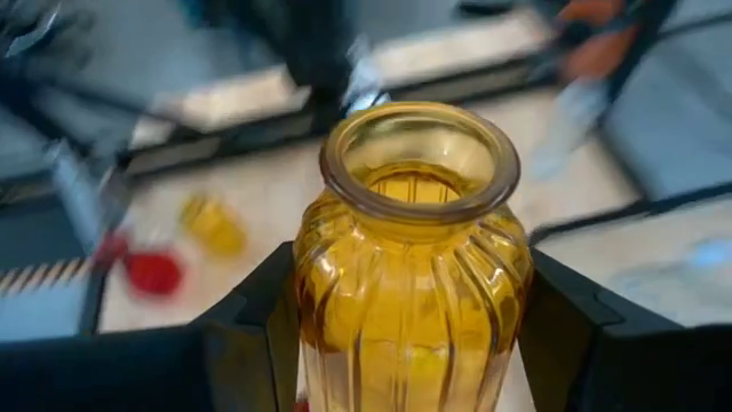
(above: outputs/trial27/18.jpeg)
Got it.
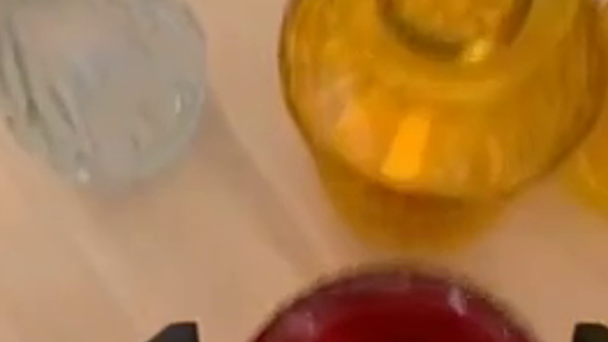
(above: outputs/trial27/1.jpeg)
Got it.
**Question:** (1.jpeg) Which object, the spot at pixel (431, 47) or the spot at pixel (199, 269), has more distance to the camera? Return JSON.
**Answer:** {"result": "spot at pixel (199, 269)"}

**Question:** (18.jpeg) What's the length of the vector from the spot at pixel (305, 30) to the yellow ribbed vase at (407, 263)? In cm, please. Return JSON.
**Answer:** {"result_cm": 43.6}

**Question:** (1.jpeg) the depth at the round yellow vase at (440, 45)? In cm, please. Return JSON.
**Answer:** {"result_cm": 14.4}

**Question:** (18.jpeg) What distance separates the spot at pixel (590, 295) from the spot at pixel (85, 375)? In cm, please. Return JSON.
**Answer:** {"result_cm": 7.9}

